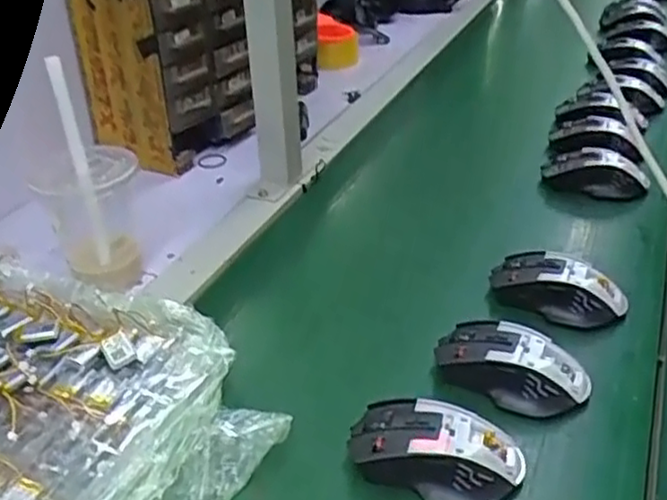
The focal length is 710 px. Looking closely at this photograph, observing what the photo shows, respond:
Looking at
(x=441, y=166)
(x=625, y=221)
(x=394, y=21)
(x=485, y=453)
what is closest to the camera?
(x=485, y=453)

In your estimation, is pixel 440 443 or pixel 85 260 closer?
pixel 440 443

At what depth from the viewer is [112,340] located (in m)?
0.525

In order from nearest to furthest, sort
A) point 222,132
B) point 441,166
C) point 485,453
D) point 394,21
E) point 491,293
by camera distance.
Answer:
point 485,453, point 491,293, point 222,132, point 441,166, point 394,21

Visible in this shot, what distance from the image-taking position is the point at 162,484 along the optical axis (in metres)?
0.428

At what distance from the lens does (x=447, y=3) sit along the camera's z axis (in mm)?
1526

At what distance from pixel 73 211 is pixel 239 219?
23.0cm

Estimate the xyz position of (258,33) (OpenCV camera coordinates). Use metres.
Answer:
(-0.081, -0.235, 0.771)

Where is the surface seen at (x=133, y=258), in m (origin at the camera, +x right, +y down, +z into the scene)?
(-0.197, 0.008, 0.698)

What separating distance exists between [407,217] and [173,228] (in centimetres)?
33.7

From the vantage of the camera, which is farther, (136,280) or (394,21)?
(394,21)

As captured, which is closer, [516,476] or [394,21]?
[516,476]

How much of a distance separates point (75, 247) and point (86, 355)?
0.173m

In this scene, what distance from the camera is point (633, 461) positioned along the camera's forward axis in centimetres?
50.4

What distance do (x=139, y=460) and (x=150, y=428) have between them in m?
0.023

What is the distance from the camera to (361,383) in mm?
942

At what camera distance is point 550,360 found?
0.538 meters

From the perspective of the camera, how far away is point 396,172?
1033 millimetres

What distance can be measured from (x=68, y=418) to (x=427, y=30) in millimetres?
1040

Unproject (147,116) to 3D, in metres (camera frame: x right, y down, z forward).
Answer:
(-0.227, -0.163, 0.868)

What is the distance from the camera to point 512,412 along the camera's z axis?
0.534m

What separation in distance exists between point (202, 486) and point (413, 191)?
25.17 inches

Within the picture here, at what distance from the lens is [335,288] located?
95.1 centimetres
